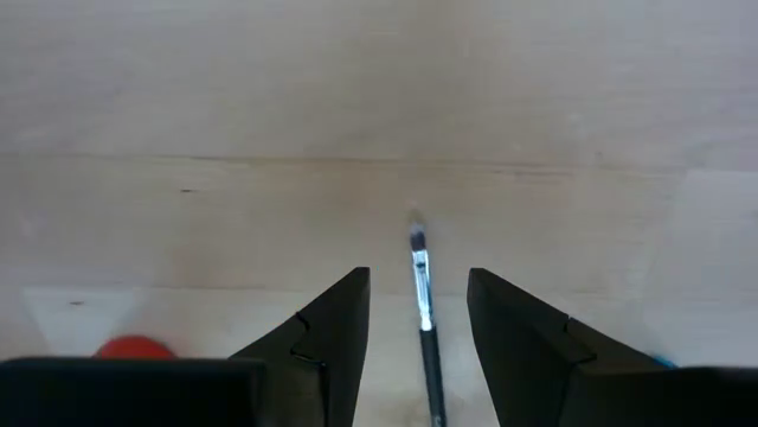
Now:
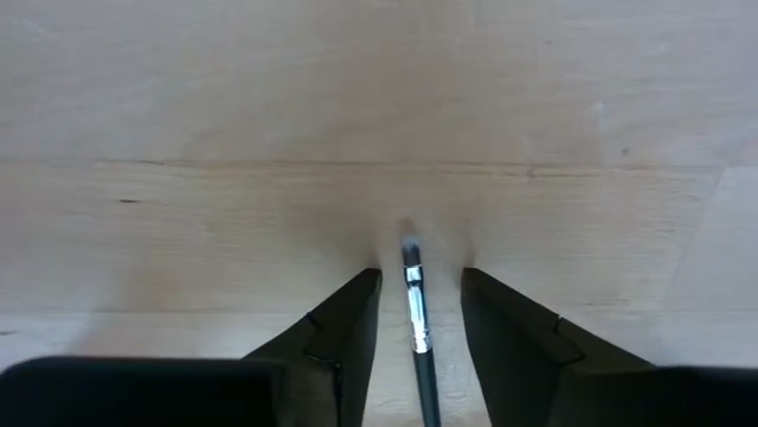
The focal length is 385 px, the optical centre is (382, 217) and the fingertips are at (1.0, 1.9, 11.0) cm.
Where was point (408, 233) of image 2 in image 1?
[414, 222]
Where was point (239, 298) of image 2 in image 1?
[269, 277]
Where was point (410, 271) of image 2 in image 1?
[416, 255]
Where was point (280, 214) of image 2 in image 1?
[307, 204]
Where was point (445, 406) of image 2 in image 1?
[450, 387]
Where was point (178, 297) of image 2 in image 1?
[216, 273]
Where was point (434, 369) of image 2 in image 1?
[438, 352]
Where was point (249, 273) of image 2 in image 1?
[276, 253]
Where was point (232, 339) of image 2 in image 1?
[260, 315]
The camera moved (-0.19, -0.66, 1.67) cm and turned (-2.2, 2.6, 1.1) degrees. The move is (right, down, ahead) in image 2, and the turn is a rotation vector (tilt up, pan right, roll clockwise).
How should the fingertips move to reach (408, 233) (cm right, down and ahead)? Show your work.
Match in image 1: (414, 222)
Lens distortion: small
Corrected for the turn = (414, 222) rotated by (2.2, -2.6, -1.1) degrees = (396, 207)
Parallax in y = 207 - 233 = -26 px
Pixels from centre = 207 - 217 = -10 px
Depth = (focal length * move down - pixels from centre * move ahead) / parallax = (385 * (-0.66) - (-10) * 1.67) / (-26) = (-254.1 - (-16.7)) / (-26) = -237.4 / (-26) = 9.1 cm
Right of the camera = (x - centre x) * depth / focal length = (408 - 382) * 9.1 / 385 = 0.6 cm
Down from the camera = (y - centre y) * depth / focal length = (233 - 217) * 9.1 / 385 = 0.4 cm
Offset = (right, down, depth) - fingertips = (0.6, 0.4, 9.1) - (1.0, 1.9, 11.0) = (-0.4, -1.5, -1.9) cm
Between the fingers? no
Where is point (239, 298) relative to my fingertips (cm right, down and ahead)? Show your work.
Match in image 1: (269, 277)
Lens distortion: small
Corrected for the turn = (269, 277) rotated by (2.2, -2.6, -1.1) degrees = (251, 265)
Parallax in y = 265 - 298 = -33 px
Pixels from centre = 265 - 217 = 48 px
Depth = (focal length * move down - pixels from centre * move ahead) / parallax = (385 * (-0.66) - 48 * 1.67) / (-33) = (-254.1 - 80.16) / (-33) = -334.26 / (-33) = 10.1 cm
Right of the camera = (x - centre x) * depth / focal length = (239 - 382) * 10.1 / 385 = -3.8 cm
Down from the camera = (y - centre y) * depth / focal length = (298 - 217) * 10.1 / 385 = 2.1 cm
Offset = (right, down, depth) - fingertips = (-3.8, 2.1, 10.1) - (1.0, 1.9, 11.0) = (-4.8, 0.2, -0.9) cm
Between the fingers? maybe
